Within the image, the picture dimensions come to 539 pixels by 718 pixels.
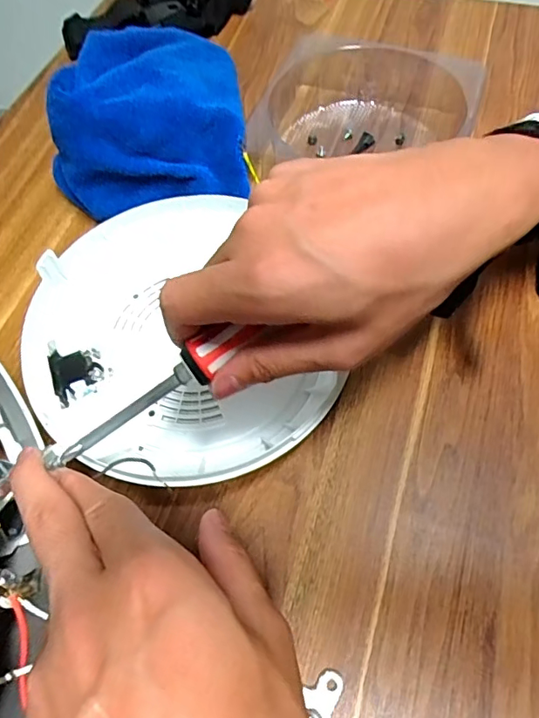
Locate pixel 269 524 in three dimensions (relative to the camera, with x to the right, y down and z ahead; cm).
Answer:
(0.0, 9.5, 29.0)

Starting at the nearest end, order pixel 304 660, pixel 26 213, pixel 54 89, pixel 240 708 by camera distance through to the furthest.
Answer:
pixel 240 708 → pixel 304 660 → pixel 54 89 → pixel 26 213

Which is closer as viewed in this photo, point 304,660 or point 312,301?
point 312,301

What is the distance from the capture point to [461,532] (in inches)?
11.13

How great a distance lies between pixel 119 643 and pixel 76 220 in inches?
13.85

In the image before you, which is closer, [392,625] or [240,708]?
[240,708]

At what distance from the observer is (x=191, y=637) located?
15.1 cm

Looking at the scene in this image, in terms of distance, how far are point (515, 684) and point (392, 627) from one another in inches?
2.42

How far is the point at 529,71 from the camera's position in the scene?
488mm

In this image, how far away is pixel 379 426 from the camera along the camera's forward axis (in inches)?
12.41

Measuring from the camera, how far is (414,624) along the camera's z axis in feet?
0.86

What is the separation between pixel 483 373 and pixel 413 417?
5.7 cm

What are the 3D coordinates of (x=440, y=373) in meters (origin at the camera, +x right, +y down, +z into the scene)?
(0.111, 0.009, 0.331)

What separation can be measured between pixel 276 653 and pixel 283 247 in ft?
0.46

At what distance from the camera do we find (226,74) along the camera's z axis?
400 millimetres

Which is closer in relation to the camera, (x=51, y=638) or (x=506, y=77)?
(x=51, y=638)

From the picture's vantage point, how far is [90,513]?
0.21 m

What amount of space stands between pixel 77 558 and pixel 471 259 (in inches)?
7.25

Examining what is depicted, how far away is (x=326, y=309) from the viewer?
0.20 m

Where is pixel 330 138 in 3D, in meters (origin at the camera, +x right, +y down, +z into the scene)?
(0.055, -0.196, 0.453)

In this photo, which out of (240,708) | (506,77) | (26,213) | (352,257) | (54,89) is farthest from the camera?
(506,77)

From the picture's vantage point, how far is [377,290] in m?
0.20

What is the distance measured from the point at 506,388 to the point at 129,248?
269 mm
